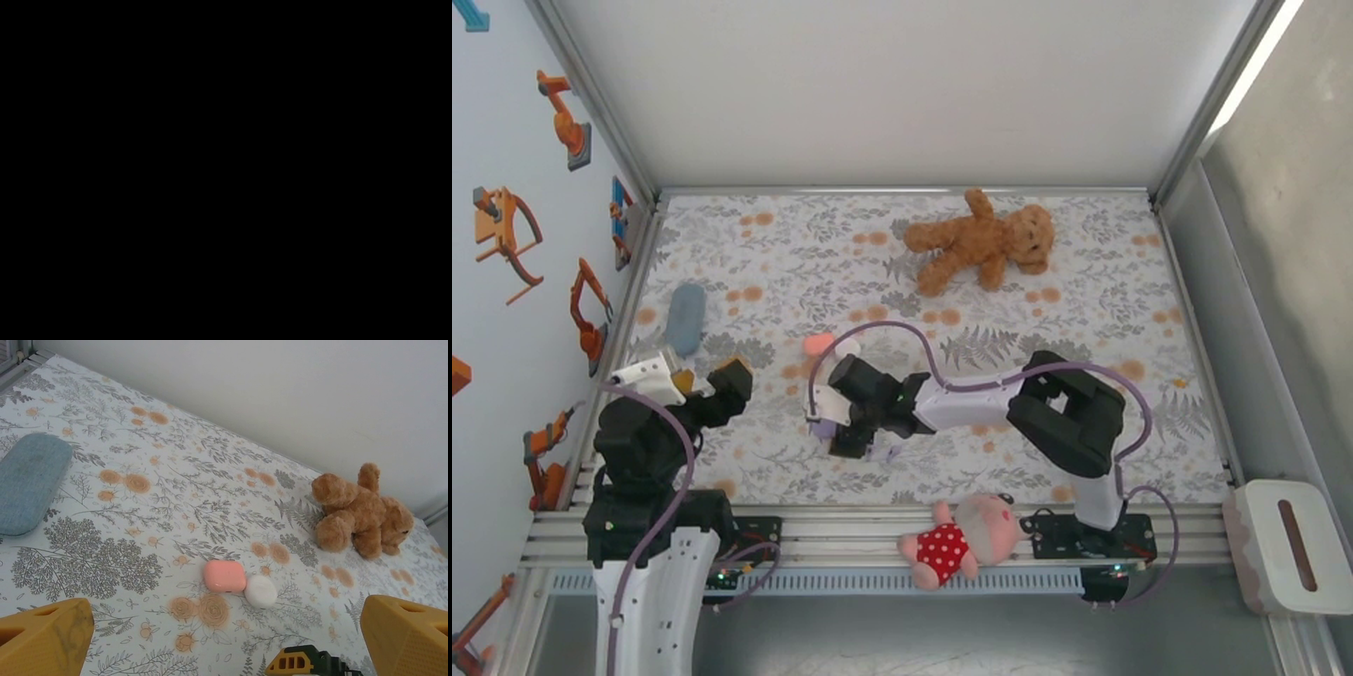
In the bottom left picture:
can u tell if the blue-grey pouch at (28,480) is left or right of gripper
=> left
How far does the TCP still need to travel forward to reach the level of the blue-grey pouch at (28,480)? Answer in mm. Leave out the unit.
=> 221
